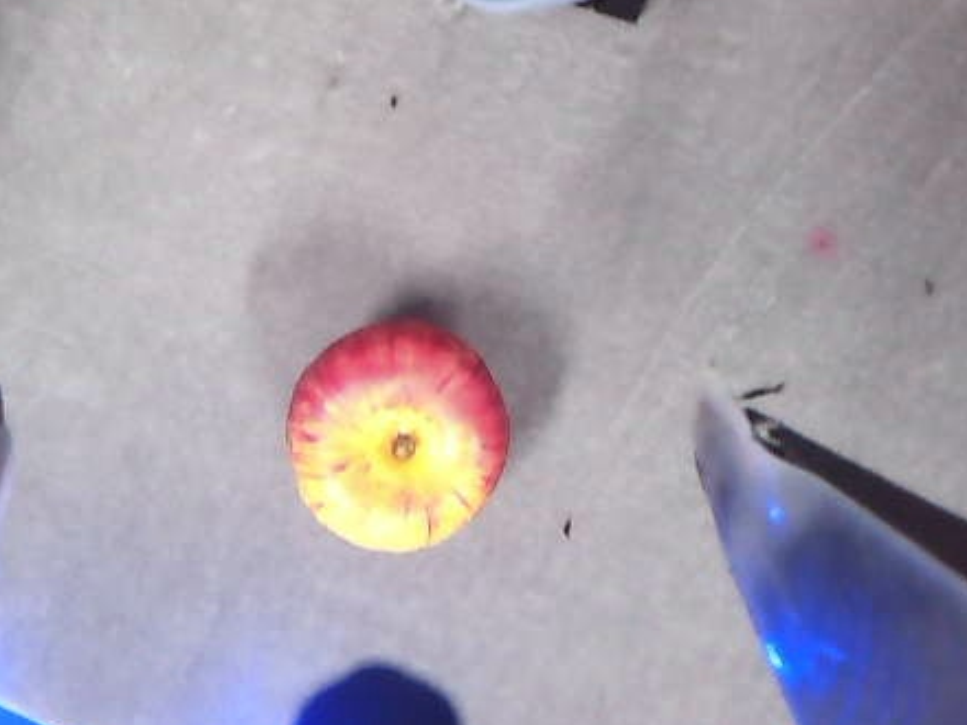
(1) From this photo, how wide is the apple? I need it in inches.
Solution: Close to 2.6 inches.
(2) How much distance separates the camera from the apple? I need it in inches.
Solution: That's 11.7 inches.
